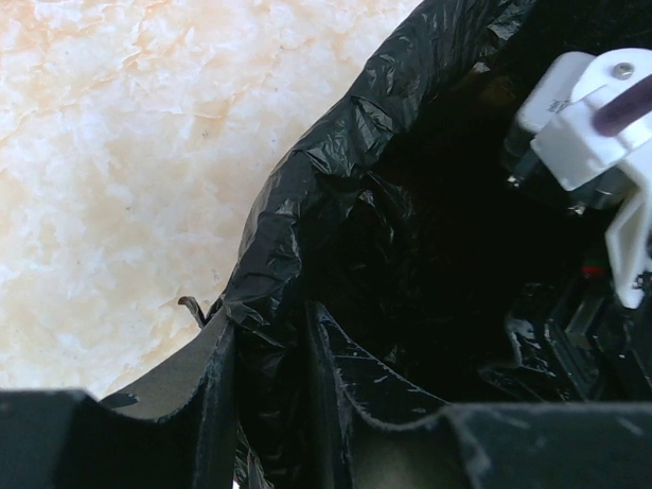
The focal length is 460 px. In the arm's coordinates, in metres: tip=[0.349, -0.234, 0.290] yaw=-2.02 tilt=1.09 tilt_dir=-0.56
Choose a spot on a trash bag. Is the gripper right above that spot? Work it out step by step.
Trash bag: at (326, 212)
Spot straight below the gripper: (273, 314)
Offset right in the image: about 0.010 m
Offset up in the image: about 0.027 m
Image right, in the arm's axes = (cos(yaw), sin(yaw)) = (cos(-2.02), sin(-2.02)) = (-0.434, -0.901)
Image up, in the arm's axes = (-sin(yaw), cos(yaw)) = (0.901, -0.434)
Move = offset right * image right + offset up * image up = 0.010 * (-0.434, -0.901) + 0.027 * (0.901, -0.434) = (0.020, -0.021) m
New position = tip + move = (0.349, -0.234) + (0.020, -0.021) = (0.369, -0.255) m
Length of the move = sqrt(0.020^2 + (-0.021)^2) = 0.029 m
Lined up (within 0.02 m)? 0.029 >= 0.02, so no
